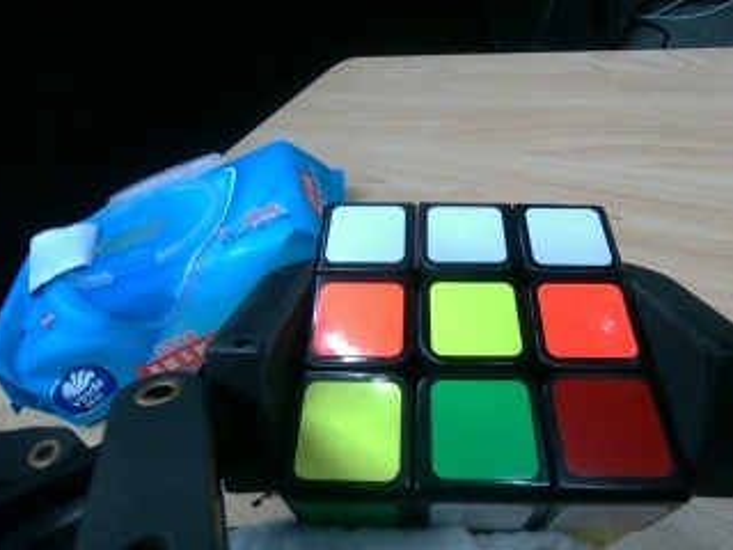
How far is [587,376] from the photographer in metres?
0.067

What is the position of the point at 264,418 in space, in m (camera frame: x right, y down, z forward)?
(-0.012, 0.017, 0.062)

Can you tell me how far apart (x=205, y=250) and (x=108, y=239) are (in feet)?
0.253

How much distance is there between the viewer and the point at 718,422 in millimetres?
58

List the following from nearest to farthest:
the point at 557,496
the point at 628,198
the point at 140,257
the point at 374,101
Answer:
the point at 557,496 → the point at 628,198 → the point at 140,257 → the point at 374,101

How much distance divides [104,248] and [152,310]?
2.34 inches

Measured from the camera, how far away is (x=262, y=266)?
0.882 feet

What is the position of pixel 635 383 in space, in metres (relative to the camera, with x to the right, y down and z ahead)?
(0.037, 0.015, 0.066)

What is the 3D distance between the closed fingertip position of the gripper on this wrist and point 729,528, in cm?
13.3

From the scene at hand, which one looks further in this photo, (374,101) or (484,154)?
(374,101)

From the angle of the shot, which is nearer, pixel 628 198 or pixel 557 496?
pixel 557 496

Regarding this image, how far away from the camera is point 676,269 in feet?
0.741

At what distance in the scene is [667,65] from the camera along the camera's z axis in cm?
34.4

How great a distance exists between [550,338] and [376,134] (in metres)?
0.393

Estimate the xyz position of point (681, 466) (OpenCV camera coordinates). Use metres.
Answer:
(0.040, 0.024, 0.060)

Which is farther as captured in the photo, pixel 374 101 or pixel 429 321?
pixel 374 101

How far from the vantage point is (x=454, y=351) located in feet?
0.230

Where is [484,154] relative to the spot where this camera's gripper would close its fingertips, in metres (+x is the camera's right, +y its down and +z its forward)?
(0.067, -0.094, 0.244)

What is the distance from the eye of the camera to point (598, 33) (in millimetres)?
1389

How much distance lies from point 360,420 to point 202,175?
0.308m

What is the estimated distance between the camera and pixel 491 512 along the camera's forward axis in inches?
2.47

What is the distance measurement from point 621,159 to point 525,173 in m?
0.059

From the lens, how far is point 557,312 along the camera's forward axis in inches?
2.87

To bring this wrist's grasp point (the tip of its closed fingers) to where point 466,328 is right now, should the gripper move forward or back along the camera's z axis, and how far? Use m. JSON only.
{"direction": "back", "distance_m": 0.039}

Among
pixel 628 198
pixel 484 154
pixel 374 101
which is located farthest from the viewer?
pixel 374 101

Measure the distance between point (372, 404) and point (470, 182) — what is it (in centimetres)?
29.2

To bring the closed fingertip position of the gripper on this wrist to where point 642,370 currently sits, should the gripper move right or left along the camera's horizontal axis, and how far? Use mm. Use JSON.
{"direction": "right", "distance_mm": 20}
